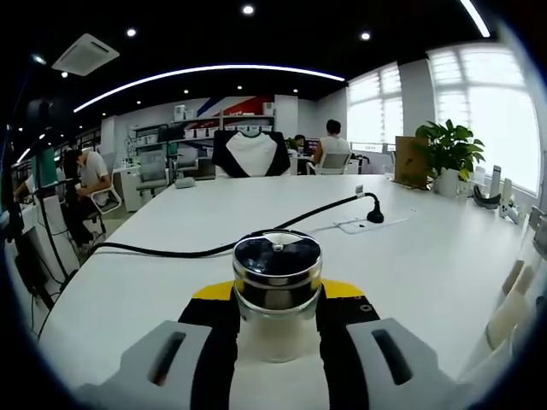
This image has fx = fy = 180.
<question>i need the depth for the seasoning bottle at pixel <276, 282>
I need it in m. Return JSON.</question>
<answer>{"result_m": 0.07}</answer>
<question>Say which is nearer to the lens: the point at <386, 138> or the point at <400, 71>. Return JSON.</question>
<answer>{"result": "point at <400, 71>"}</answer>
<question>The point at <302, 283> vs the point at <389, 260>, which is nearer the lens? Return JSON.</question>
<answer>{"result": "point at <302, 283>"}</answer>
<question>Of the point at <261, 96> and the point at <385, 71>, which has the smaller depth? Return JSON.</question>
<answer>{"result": "point at <385, 71>"}</answer>
